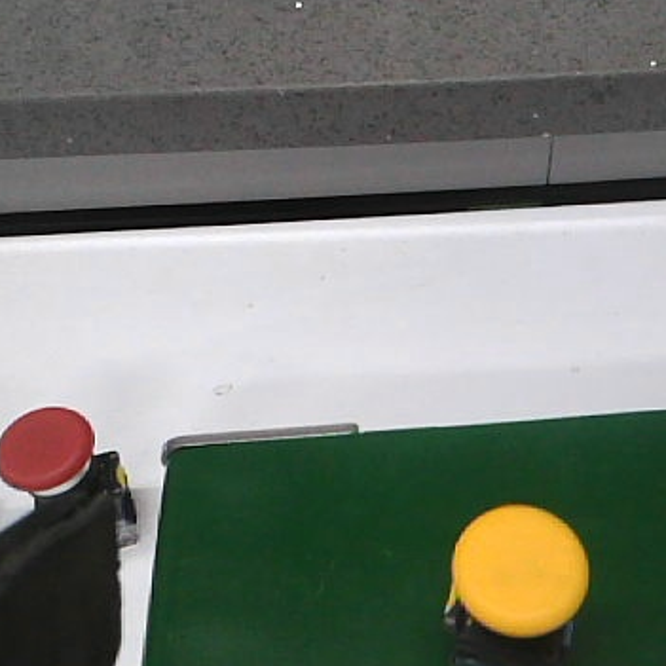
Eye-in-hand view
3D dist the red button at (42,452) to the yellow button at (520,568): 20.1 centimetres.
the yellow button at (520,568) camera distance: 27.8 centimetres.
required jaw opening for the yellow button at (520,568): 4.0 centimetres.
the red button at (42,452) camera depth: 36.7 centimetres.
